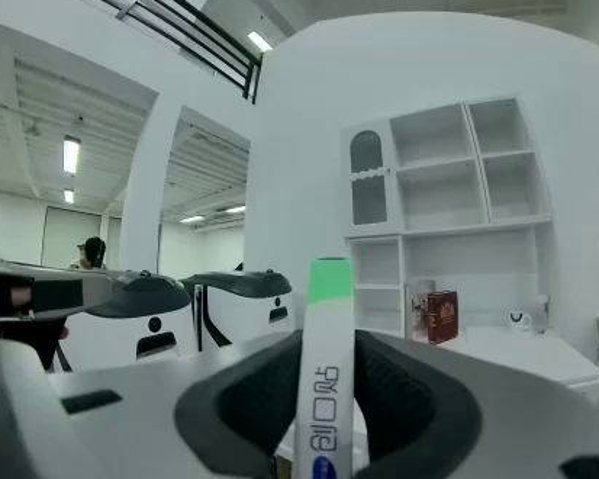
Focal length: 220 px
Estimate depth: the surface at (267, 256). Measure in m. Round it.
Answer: 1.90m.
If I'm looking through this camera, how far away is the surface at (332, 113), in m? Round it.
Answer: 1.59m.
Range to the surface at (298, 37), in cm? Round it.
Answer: 201cm.
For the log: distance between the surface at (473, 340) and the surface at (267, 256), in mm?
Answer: 1575mm.
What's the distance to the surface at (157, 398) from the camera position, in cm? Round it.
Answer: 5cm.
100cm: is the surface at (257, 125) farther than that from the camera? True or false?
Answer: True.
